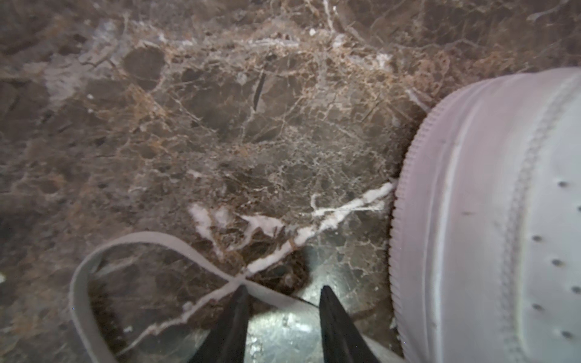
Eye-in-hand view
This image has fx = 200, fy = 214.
gripper has to go right for the perforated white shoe seen at (485, 251)? Answer yes or no.

yes

Which one, up or down in the camera frame, makes the tool point straight at the perforated white shoe seen at (485, 251)? Reply in plain English.

Up, toward the perforated white shoe seen at (485, 251).

